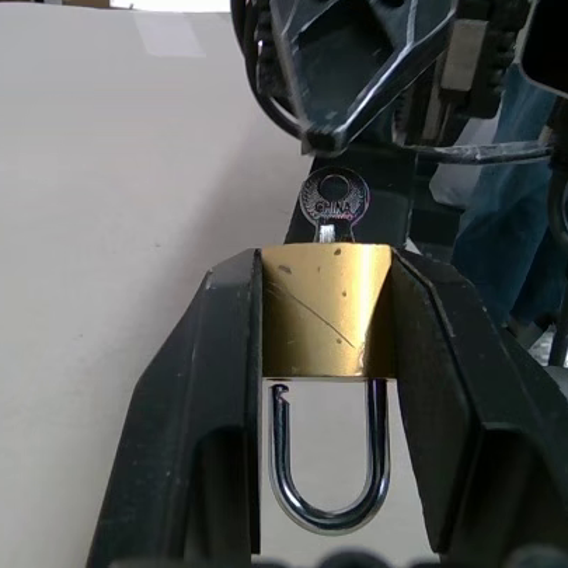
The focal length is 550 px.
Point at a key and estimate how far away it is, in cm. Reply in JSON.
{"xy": [331, 201], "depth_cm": 12.4}
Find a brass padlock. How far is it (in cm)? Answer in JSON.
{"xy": [326, 312], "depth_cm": 9.2}
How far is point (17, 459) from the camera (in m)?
0.202
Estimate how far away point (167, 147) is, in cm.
38.6
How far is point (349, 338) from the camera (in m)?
0.091
